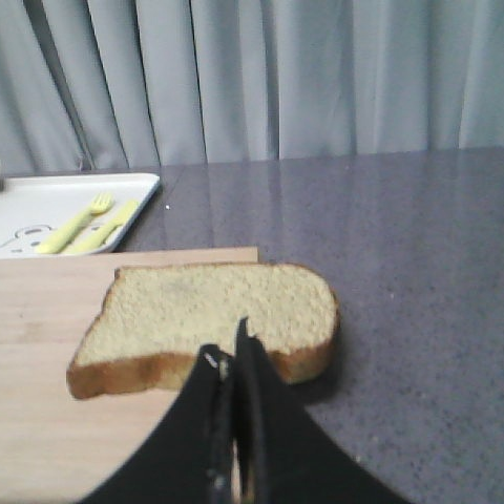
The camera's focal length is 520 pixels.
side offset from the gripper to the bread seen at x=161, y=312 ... 1.6 inches to the left.
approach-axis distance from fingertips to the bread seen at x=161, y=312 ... 6.7 inches.
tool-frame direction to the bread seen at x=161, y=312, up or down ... Down.
